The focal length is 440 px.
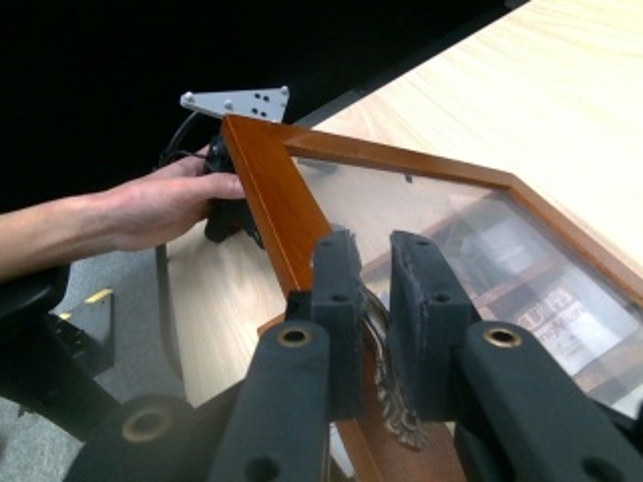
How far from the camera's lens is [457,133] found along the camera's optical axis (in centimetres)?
42.1

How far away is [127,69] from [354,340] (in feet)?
2.310

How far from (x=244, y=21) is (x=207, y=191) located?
0.456 metres

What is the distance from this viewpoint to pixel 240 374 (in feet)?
1.142

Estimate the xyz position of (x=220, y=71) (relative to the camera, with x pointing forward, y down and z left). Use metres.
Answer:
(0.712, -0.276, 0.164)

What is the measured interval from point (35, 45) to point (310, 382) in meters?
0.719

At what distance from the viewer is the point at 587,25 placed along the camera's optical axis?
443 mm

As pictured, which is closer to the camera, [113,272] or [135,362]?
[135,362]

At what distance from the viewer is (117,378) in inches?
55.36

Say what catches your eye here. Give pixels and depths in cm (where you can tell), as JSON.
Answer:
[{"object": "brass latch", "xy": [392, 396], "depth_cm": 9.7}, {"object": "lid", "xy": [272, 197]}]

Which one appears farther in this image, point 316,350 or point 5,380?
point 5,380

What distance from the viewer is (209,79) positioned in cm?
71.2

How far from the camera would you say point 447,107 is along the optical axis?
0.451 m

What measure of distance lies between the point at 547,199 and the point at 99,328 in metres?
1.624

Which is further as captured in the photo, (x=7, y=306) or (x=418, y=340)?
(x=7, y=306)

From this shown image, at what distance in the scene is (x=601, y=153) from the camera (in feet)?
1.115

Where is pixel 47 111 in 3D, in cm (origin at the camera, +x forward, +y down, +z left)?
(64.2, -18.9, 39.9)

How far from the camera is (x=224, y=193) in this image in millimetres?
353
